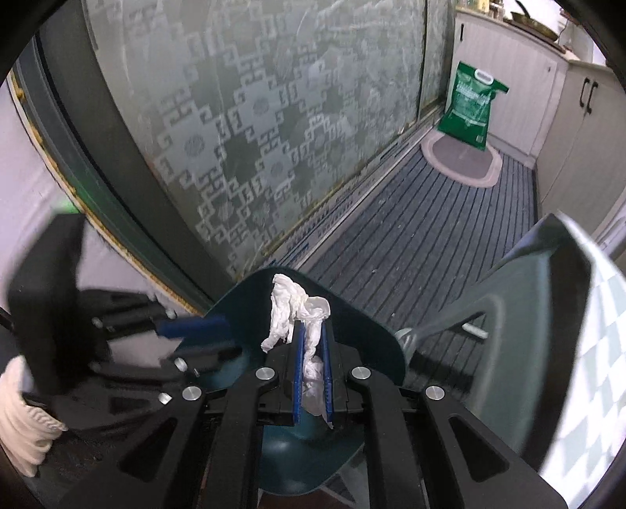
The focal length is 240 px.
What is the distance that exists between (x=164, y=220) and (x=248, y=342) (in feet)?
0.746

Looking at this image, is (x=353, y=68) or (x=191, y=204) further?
(x=353, y=68)

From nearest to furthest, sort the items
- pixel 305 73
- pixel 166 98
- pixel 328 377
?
pixel 328 377, pixel 166 98, pixel 305 73

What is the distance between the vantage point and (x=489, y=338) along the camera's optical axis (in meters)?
0.139

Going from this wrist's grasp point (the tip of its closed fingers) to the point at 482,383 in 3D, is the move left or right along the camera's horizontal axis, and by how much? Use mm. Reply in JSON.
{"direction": "right", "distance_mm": 115}

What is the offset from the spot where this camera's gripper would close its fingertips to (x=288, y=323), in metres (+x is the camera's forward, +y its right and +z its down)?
(0.001, -0.014, -0.003)

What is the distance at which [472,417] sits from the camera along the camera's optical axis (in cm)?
4.9

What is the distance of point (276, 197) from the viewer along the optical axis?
0.413 meters

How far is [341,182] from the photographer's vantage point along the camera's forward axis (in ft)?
1.881

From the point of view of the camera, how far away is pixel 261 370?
8.1 centimetres

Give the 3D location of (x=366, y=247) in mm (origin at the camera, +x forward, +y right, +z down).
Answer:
(637, 146, -45)

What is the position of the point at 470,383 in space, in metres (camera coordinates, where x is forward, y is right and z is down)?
(0.417, 0.365, 0.277)

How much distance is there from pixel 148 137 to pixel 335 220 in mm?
489

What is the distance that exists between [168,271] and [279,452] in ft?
1.334

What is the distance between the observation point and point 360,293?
57.0 cm

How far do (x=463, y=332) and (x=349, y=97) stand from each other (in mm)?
504

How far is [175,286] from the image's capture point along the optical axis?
298mm

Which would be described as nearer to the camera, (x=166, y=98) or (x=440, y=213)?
(x=166, y=98)

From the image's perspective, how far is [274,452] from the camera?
1.233 feet

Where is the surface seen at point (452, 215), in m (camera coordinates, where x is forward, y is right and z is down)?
(0.674, 0.456, -0.158)

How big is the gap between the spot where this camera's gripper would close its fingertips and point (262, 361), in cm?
36.7

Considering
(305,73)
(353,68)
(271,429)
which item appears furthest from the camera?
(271,429)

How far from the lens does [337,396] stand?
7.2 cm

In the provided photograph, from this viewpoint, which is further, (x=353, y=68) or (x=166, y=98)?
(x=353, y=68)

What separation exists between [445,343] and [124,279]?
23.98 inches

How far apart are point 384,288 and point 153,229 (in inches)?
19.81

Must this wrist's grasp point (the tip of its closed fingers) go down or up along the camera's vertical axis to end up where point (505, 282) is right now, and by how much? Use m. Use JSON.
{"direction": "up", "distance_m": 0.021}
